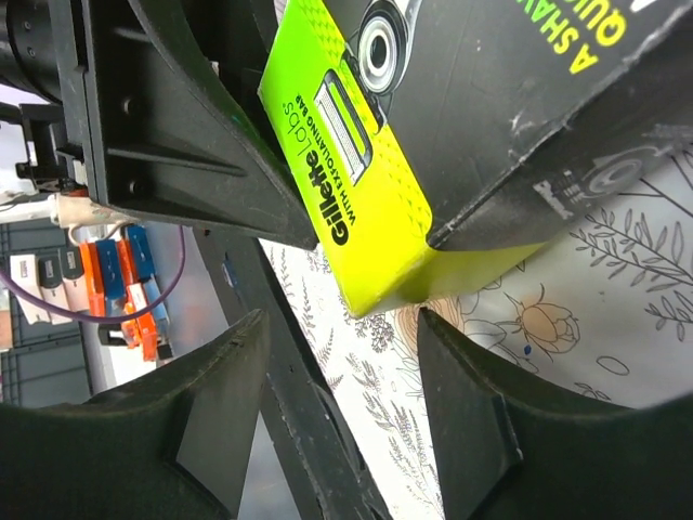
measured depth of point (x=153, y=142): 15.1 cm
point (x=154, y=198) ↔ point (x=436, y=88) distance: 11.9 cm
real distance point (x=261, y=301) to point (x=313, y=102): 24.7 cm
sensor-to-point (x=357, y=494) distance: 26.1 cm
